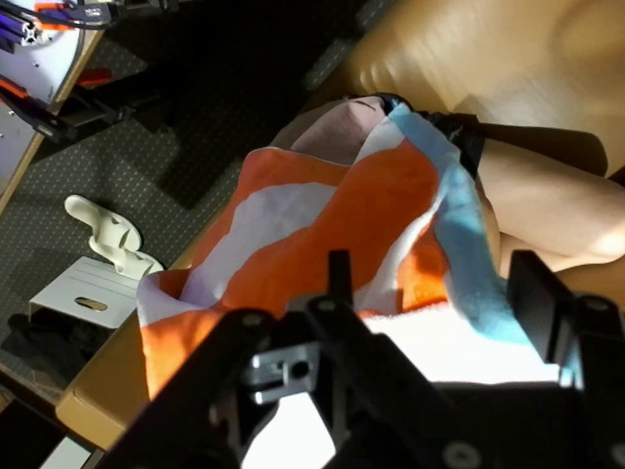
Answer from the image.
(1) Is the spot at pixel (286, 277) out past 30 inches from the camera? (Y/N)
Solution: N
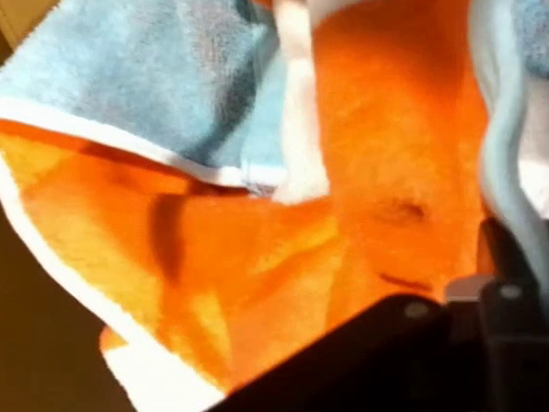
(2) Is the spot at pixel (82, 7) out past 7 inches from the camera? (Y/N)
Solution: Y
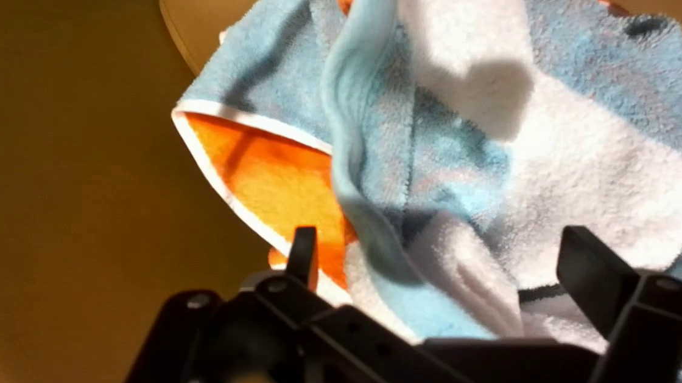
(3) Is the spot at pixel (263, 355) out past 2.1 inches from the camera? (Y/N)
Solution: Y
